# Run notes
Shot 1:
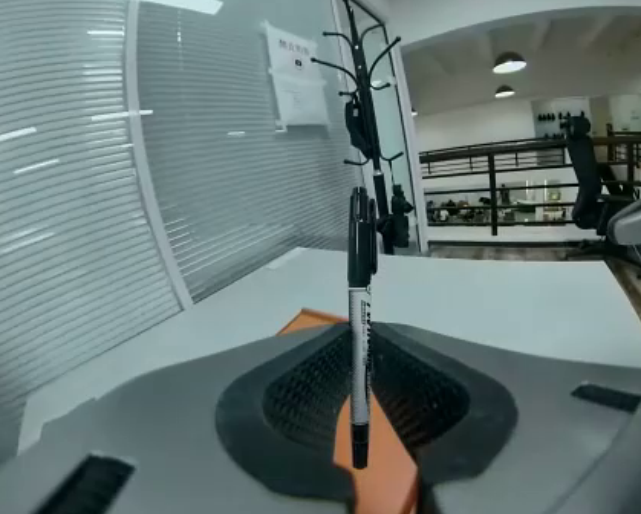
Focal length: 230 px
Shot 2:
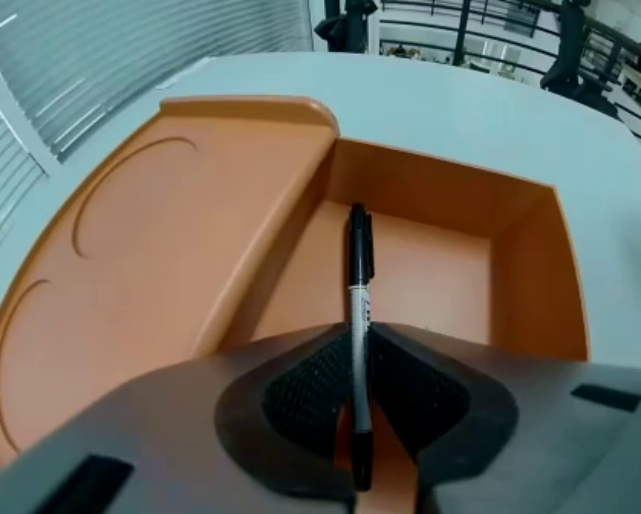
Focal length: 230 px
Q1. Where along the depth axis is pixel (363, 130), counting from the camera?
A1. I'd say 207 mm.

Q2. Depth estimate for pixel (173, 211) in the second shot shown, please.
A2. It's 90 mm away.

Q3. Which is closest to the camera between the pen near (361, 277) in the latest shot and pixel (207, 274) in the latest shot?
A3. Pixel (207, 274) in the latest shot is in front.

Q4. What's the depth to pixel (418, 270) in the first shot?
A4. 579 mm or so.

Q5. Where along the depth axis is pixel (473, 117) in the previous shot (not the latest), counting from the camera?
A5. The camera is 3262 mm from pixel (473, 117) in the previous shot (not the latest).

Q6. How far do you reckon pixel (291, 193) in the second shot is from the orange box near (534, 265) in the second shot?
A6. They're about 126 mm apart.

